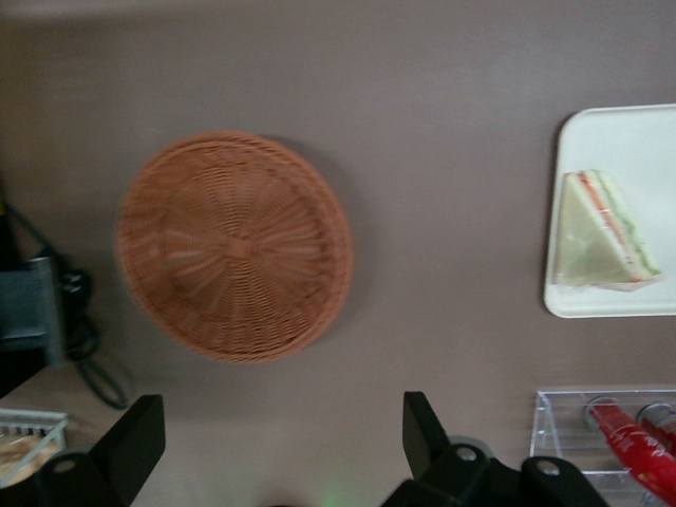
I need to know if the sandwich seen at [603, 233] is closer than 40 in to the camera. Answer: yes
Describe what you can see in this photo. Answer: A round woven wicker item sits on a plain grey-brown surface, with a wrapped sandwich on a white tray to its right. Red cylindrical items lie in a clear container at the lower right, and part of a white container shows at the lower left. Black gripper fingers reach in from the bottom edge, and dark cables and a metal part are on the left.
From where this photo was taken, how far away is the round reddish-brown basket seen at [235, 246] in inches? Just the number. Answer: 21.3
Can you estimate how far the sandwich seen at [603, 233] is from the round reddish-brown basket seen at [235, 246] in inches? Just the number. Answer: 18.7
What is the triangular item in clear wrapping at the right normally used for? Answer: Eating as a snack or light meal.
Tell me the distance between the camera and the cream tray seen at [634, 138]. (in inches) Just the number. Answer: 19.1
